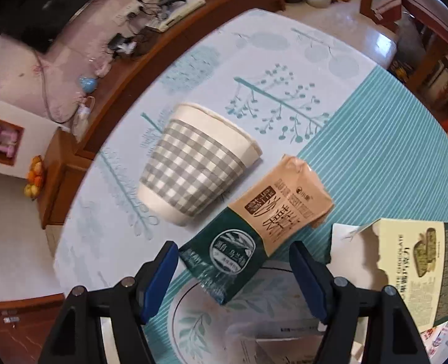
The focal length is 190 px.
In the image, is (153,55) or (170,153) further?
(153,55)

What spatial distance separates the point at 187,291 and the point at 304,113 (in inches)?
8.00

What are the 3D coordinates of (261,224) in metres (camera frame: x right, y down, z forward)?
(0.024, 0.027, 0.117)

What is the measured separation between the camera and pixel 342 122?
142mm

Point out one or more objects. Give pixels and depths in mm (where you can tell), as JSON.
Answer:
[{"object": "grey-checked paper cup", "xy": [196, 163], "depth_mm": 135}, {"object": "tablecloth", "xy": [372, 135], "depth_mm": 130}, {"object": "green-and-brown drink carton", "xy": [257, 228], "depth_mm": 117}, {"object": "torn yellow chocolate box", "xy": [418, 258]}]

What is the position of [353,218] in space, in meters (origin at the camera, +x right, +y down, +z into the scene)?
(0.106, 0.028, 0.126)

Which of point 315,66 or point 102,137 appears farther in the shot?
point 102,137

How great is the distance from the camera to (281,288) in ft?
0.442

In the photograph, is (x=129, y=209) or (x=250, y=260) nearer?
(x=250, y=260)

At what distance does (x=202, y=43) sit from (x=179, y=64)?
46 mm

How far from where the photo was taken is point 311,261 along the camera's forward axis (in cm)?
8.3

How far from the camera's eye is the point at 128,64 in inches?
31.22

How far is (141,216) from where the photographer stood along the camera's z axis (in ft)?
0.635

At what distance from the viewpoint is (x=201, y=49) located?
0.215 m

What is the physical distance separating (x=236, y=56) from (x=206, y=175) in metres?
0.161

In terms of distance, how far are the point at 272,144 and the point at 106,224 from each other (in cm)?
22.5

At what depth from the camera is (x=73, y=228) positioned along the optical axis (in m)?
0.246

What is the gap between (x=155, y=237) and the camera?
18.3cm
